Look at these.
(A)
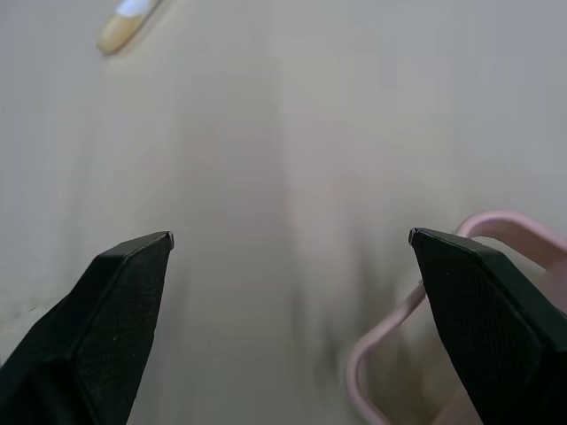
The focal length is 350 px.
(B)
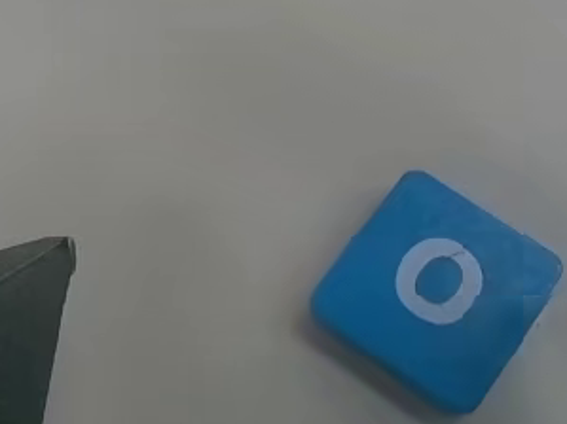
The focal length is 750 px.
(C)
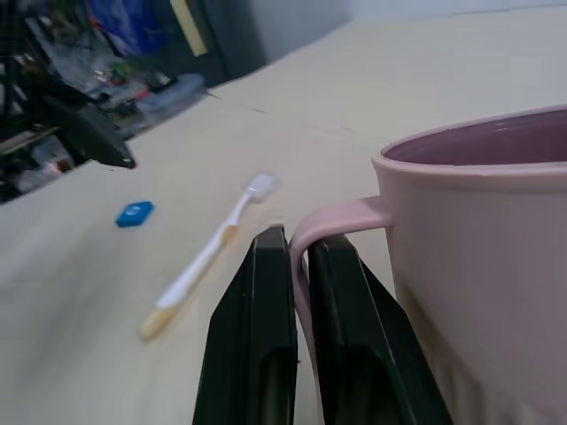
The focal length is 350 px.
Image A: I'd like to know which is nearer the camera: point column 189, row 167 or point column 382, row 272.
Point column 382, row 272 is closest.

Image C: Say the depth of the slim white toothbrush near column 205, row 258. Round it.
11 inches from the camera.

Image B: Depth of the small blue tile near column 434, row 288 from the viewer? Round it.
It's 4 inches away.

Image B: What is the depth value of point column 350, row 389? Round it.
Point column 350, row 389 sits about 5 inches away.

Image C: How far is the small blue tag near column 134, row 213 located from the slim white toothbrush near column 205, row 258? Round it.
About 5 inches, straight-line.

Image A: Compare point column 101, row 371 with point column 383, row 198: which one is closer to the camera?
It's point column 101, row 371.

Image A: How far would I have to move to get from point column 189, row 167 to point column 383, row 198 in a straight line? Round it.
Close to 4 inches.

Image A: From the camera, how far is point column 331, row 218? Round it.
Approximately 6 inches.

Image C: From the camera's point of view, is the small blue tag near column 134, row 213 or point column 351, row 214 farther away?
The small blue tag near column 134, row 213, it's more distant.

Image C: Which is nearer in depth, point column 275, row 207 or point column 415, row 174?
Looks like point column 415, row 174.

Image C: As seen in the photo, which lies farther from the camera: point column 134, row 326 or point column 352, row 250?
The farther one is point column 134, row 326.

